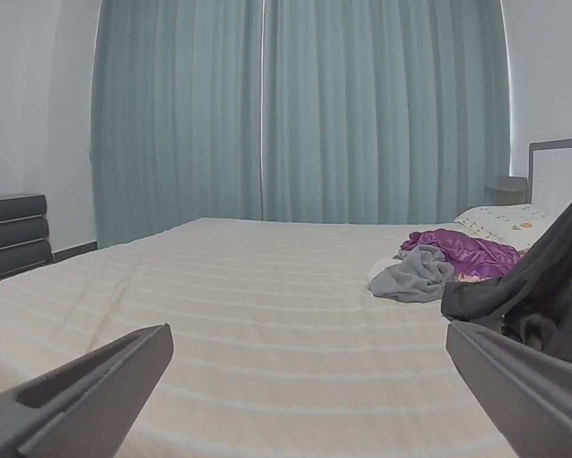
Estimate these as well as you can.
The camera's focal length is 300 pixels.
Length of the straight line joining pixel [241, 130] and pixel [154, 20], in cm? Around 127.4cm.
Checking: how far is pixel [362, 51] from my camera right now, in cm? Depth: 171.7cm.
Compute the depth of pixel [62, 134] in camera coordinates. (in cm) 207.7cm from the camera.
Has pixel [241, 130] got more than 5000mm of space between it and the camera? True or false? False
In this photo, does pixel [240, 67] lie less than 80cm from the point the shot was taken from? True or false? False
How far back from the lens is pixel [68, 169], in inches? 86.4in from the camera.
